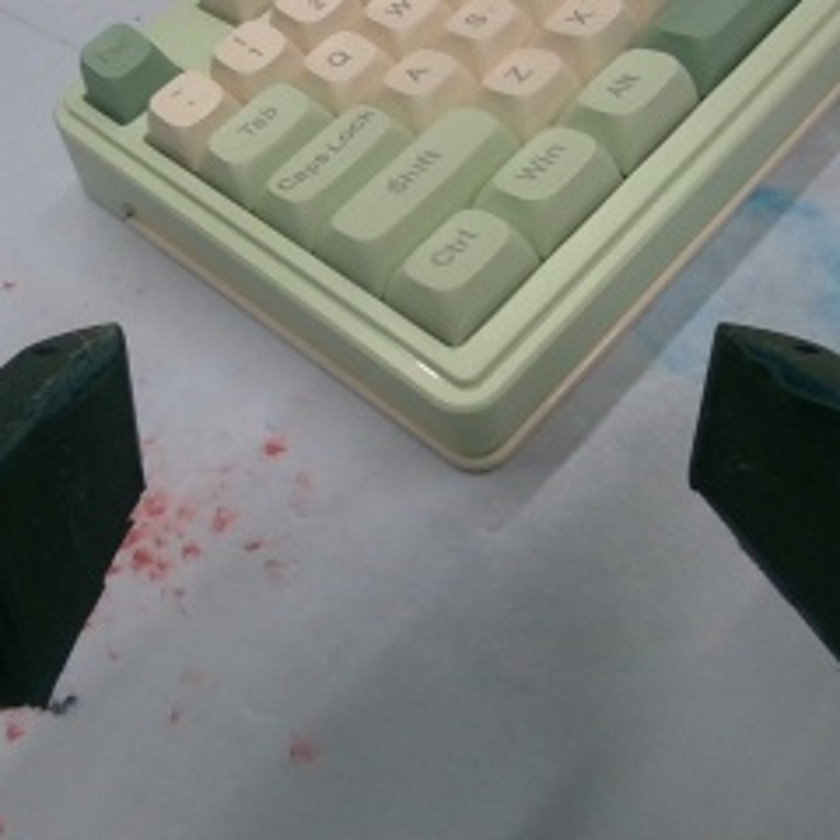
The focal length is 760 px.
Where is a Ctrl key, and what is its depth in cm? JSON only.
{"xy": [463, 271], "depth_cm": 12.7}
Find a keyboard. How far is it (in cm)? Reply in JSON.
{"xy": [442, 173], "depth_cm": 13.9}
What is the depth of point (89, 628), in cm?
14.5
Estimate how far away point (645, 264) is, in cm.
13.8
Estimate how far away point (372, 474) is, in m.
0.15
